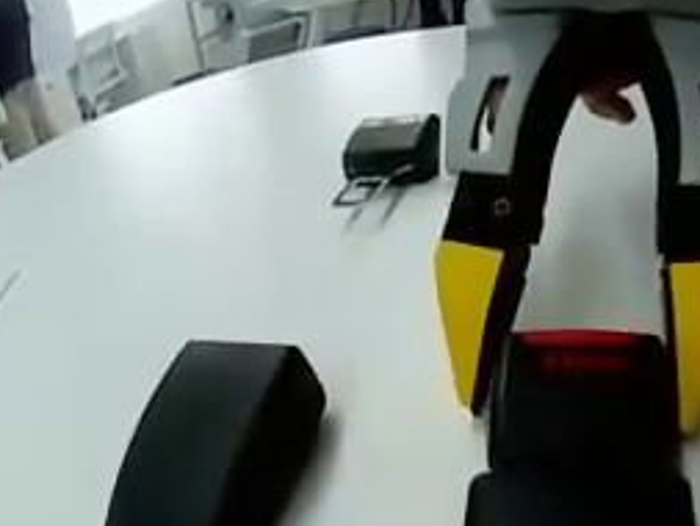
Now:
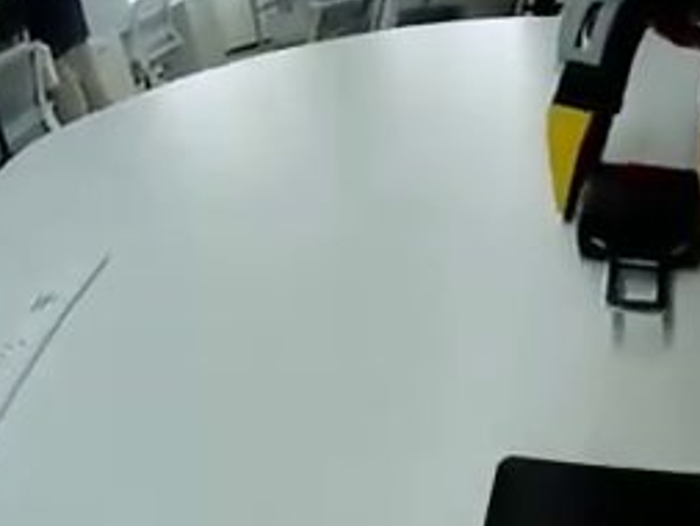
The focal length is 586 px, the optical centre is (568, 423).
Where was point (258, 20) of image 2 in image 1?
[200, 51]
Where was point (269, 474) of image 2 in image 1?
[90, 389]
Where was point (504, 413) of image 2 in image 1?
[235, 331]
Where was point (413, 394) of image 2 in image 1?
[185, 327]
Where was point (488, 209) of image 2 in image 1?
[280, 194]
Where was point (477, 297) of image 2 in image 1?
[246, 257]
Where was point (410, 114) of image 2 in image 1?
[257, 129]
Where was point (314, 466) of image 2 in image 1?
[115, 380]
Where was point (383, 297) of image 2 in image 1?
[187, 267]
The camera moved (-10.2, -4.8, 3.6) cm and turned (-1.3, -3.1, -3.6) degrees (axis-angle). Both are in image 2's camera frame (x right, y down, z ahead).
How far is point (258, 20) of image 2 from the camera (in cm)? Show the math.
Match in image 1: (200, 51)
Lens distortion: too large to triangulate
Estimated depth ≈ 296.8 cm
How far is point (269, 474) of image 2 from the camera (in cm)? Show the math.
Match in image 1: (90, 389)
Lens distortion: too large to triangulate
Estimated depth ≈ 16.4 cm
